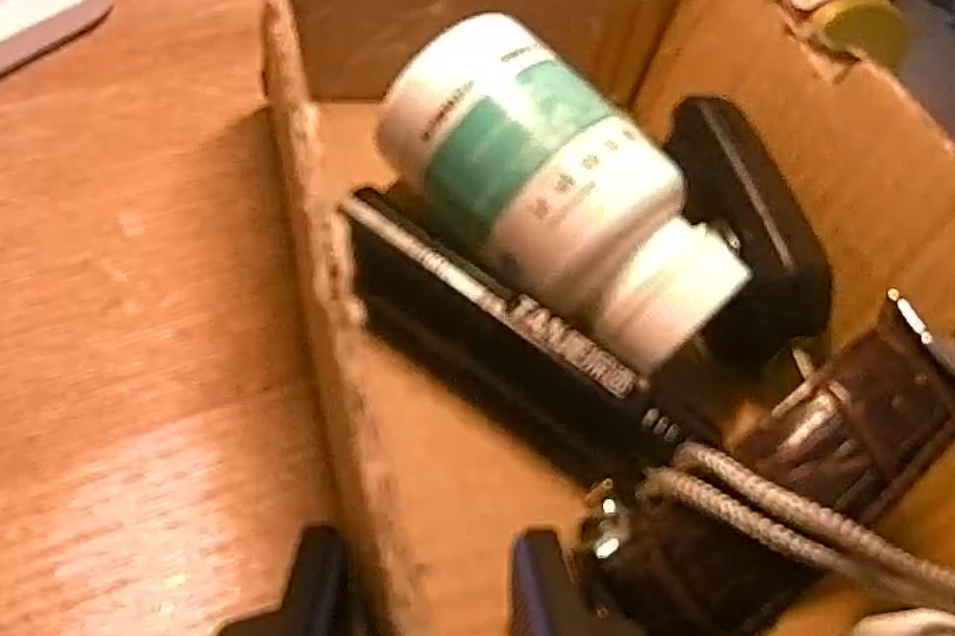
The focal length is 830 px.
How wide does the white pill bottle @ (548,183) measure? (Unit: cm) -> 4.0 cm
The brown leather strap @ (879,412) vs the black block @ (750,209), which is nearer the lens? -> The brown leather strap
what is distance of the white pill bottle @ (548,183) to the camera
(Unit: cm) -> 14.8 cm
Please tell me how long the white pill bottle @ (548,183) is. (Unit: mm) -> 76 mm
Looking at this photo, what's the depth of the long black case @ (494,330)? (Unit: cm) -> 14.8 cm
